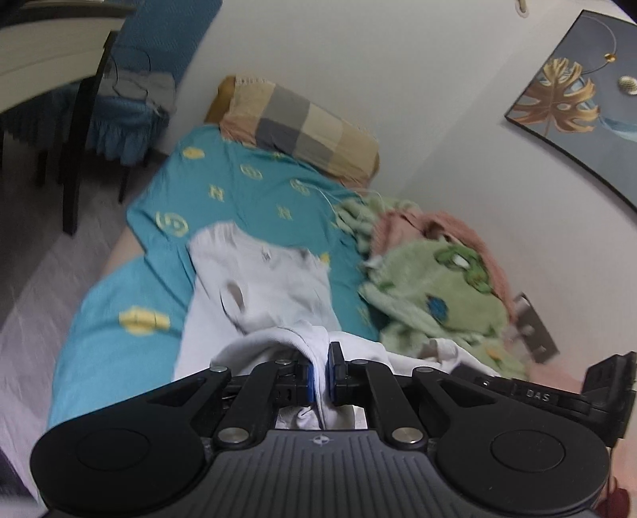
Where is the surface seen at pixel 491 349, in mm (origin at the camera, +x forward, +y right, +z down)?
(523, 344, 144)

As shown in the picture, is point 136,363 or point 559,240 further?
point 559,240

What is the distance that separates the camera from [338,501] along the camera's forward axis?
0.137ft

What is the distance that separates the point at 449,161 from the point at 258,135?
0.959m

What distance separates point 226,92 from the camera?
102.0 centimetres

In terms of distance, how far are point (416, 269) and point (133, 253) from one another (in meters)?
0.618

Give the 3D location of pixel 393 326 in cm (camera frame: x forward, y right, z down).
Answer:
(65.0, 16.0, 10.8)

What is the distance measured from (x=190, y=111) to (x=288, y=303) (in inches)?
46.23

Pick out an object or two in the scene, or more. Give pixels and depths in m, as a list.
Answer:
- green plush blanket (434, 295): 0.629 m
- white T-shirt (275, 279): 0.552 m
- checked pillow (303, 128): 1.085 m
- teal bedsheet (239, 187): 0.762 m

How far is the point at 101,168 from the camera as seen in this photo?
1029 mm

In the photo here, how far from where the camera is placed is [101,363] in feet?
0.960

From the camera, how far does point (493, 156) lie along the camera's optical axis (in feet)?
3.640

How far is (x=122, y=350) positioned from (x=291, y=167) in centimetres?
88.1

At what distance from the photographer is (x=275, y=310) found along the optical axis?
1.594 ft

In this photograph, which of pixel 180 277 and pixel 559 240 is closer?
pixel 180 277

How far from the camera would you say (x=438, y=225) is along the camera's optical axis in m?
0.815

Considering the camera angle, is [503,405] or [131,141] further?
[131,141]

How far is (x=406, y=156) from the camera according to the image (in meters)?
1.471
